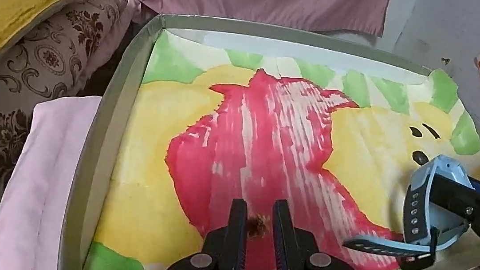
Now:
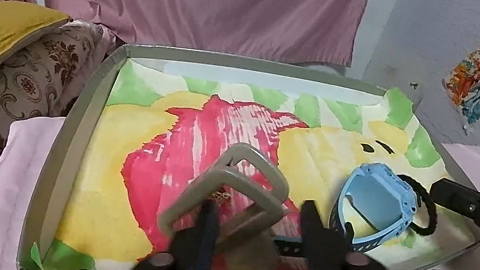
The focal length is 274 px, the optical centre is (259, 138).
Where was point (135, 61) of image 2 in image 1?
[171, 32]
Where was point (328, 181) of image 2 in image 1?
[382, 169]
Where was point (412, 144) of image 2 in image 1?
[456, 130]
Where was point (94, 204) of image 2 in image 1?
[137, 198]
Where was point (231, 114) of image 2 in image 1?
[280, 91]
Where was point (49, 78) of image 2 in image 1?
[73, 49]
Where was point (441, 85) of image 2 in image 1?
[473, 64]
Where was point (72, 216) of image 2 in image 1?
[112, 214]
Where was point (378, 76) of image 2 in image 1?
[410, 49]
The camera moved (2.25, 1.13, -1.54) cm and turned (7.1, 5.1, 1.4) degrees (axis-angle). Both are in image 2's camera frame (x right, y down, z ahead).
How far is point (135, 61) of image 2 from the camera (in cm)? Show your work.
Same point in image 1: (171, 32)
Lens distortion: too large to triangulate
Estimated depth ≈ 26.4 cm
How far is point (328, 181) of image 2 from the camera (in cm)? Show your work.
Same point in image 1: (382, 169)
Lens distortion: too large to triangulate
Estimated depth ≈ 21.8 cm
